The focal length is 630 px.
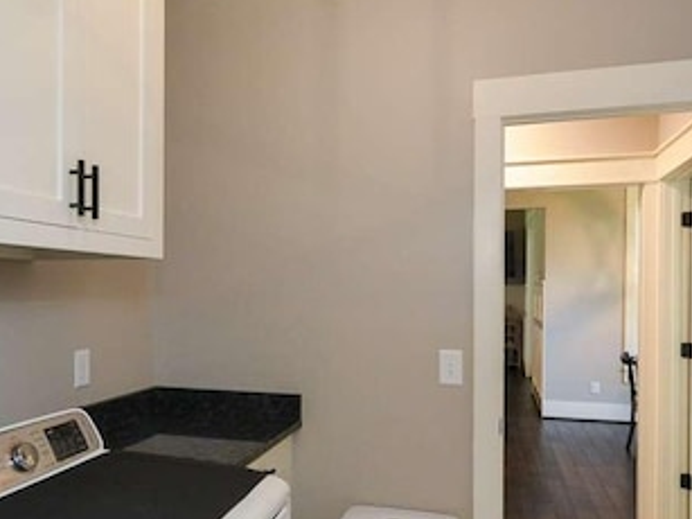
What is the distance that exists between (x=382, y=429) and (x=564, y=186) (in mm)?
2456

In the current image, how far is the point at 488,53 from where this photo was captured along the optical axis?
2296 mm

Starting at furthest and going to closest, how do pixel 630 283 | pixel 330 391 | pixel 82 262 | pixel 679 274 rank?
1. pixel 630 283
2. pixel 679 274
3. pixel 330 391
4. pixel 82 262

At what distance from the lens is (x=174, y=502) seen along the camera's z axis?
1.20 m

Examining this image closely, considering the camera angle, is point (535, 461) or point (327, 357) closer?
point (327, 357)

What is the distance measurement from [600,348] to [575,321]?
34 centimetres

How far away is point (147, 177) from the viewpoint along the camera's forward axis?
1660mm

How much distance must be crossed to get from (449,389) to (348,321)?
1.41 feet

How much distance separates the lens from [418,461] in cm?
229

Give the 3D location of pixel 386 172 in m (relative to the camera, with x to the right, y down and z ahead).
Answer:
(0.13, -0.31, 2.35)

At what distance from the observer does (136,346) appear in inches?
92.5

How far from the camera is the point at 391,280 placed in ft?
7.66

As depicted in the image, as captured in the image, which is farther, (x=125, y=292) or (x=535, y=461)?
(x=535, y=461)

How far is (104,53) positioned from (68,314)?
88 cm

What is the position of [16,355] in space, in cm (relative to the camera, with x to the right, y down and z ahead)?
(-94, 27, 168)

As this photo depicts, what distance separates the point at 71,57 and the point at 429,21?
4.59ft

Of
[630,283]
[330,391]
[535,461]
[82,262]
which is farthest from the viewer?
[630,283]

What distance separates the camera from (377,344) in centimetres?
234

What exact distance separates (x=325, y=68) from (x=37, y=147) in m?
1.38

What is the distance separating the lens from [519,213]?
9.39 metres

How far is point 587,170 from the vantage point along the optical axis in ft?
13.2

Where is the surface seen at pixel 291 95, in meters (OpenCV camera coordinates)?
(-0.22, -0.62, 2.42)
